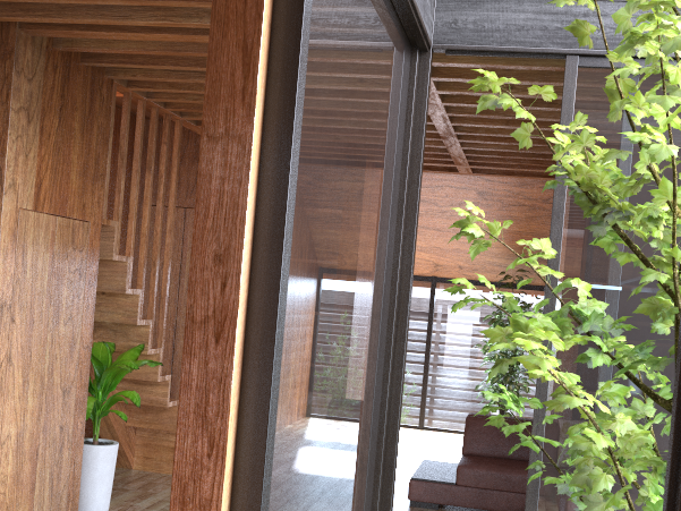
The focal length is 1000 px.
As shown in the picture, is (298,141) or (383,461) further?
(383,461)

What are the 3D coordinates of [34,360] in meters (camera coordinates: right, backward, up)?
(-1.39, -4.53, -0.48)

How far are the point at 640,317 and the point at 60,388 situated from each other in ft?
8.91

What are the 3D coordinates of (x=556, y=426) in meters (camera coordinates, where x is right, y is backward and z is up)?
(0.81, -3.75, -0.64)

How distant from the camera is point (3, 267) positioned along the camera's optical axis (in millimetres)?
4209

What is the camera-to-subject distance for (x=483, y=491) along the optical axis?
622 cm

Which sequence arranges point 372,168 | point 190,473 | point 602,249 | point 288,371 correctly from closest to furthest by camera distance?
point 190,473 < point 288,371 < point 372,168 < point 602,249

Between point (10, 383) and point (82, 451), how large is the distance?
89cm

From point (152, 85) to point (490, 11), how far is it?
83.7 inches

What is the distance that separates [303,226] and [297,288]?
14cm

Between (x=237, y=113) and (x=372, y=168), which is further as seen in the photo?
(x=372, y=168)

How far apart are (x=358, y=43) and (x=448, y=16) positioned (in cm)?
118

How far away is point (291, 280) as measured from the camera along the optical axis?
88.5 inches

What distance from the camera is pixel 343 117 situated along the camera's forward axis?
2686 millimetres

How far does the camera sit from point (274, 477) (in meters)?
2.23

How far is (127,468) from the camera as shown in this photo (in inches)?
264

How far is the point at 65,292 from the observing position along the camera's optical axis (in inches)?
188

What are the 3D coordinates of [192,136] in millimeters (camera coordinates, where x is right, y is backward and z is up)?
(-1113, -7566, 888)

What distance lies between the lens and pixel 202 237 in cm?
183

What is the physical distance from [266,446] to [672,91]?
1639 mm

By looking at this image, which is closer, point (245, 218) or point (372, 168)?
point (245, 218)

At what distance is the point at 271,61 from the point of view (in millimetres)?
1884

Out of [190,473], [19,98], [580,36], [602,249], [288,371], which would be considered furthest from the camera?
[19,98]
